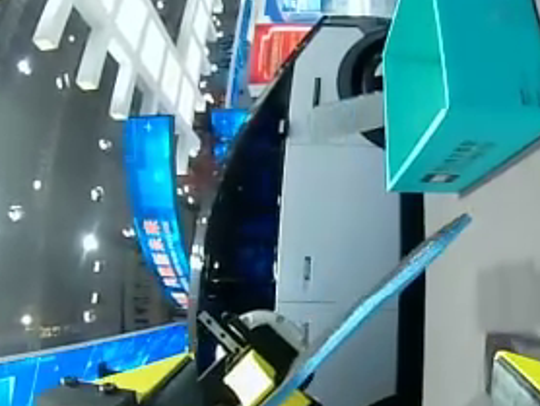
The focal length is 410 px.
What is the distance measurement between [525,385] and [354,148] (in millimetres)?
2771

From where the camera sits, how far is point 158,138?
674.0 cm

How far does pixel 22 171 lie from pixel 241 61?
13.211 ft

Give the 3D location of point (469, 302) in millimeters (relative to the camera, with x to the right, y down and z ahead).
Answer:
(340, 173, 638)

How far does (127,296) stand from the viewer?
6849 millimetres

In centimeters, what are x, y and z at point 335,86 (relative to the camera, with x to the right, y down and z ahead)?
(44.9, -84.2, 286.4)

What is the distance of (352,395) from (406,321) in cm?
62.0

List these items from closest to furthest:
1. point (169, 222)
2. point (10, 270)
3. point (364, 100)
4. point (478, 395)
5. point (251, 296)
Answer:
point (478, 395)
point (364, 100)
point (251, 296)
point (10, 270)
point (169, 222)

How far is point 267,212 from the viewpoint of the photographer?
2.92m

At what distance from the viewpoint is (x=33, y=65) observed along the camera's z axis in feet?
16.88

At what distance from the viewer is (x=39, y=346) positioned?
5.17 metres

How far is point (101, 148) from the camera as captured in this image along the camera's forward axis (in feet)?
21.09

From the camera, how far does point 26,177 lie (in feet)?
16.94

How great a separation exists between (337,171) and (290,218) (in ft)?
1.46

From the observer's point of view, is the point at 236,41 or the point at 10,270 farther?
the point at 236,41

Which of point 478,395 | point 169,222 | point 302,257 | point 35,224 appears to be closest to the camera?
point 478,395

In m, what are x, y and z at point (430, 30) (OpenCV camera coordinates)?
(0.283, -0.324, 0.672)

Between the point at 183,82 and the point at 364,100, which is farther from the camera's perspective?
the point at 183,82

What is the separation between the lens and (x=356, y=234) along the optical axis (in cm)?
266.9

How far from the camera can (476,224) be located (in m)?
0.62

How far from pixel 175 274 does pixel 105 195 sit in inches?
69.49

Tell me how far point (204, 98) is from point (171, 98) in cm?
61.2
